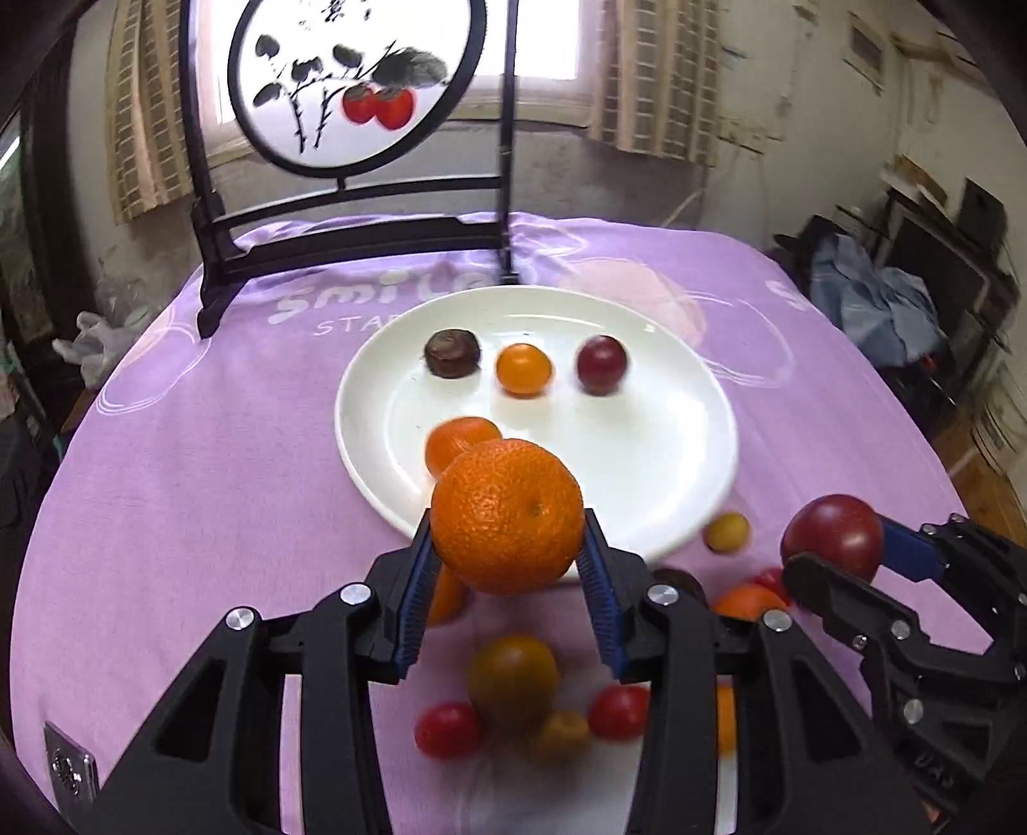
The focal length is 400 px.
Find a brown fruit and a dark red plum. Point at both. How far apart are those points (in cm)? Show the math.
Brown fruit: at (453, 352), depth ≈ 27.3 cm
Dark red plum: at (602, 365), depth ≈ 25.7 cm
Difference across the image ≈ 10.2 cm
Depth difference = 27.3 − 25.7 = 1.6 cm
Distance = √(difference across the image² + depth difference²) = √(10.2² + 1.6²) = 10.3 cm
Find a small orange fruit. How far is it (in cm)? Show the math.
Pixel: (524, 368)
Opposite edges: (495, 371), (553, 371)
Apparent size = 553 − 495 = 58 px
Real size ≈ 3.9 cm
Distance = focal length × real size / apparent size = 400 × 3.9 / 58 = 26.9 cm
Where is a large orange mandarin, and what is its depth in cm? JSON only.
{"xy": [508, 518], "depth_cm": 9.6}
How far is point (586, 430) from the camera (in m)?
0.26
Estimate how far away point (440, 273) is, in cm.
39.4
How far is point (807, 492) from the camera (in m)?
0.23
